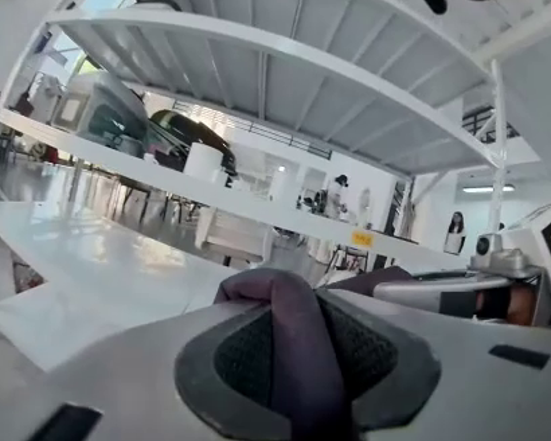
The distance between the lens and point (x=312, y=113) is 78.5 centimetres.
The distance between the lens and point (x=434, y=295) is 11.4 centimetres.
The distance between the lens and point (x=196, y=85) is 81.6 centimetres.
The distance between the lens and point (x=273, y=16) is 68.6 centimetres.
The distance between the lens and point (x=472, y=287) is 10.0 centimetres.
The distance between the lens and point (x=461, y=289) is 10.4 centimetres.
